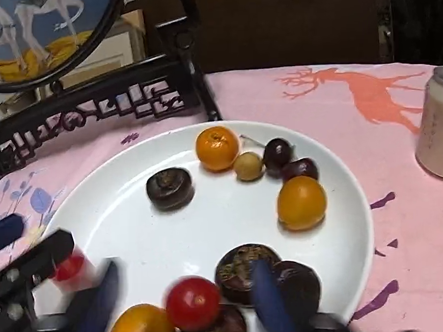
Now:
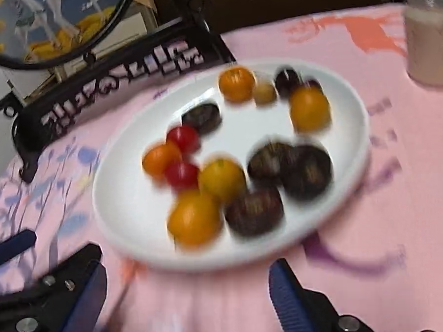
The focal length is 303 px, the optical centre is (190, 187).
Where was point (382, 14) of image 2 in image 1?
[389, 75]
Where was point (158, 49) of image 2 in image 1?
[134, 88]
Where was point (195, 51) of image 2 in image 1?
[175, 94]
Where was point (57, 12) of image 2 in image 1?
[27, 29]
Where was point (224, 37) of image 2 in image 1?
[209, 78]
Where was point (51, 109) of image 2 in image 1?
[11, 138]
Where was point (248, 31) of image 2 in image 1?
[237, 75]
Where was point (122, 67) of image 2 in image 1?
[91, 103]
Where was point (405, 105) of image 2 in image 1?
[411, 200]
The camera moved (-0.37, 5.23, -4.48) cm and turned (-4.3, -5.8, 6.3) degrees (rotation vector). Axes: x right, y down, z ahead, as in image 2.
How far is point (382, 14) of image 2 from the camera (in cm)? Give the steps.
In image 1: (389, 75)
Lens distortion: too large to triangulate
Depth by eye ~ 35.1 cm
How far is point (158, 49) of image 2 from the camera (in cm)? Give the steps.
In image 1: (134, 88)
Lens distortion: too large to triangulate
Depth by eye ~ 41.3 cm
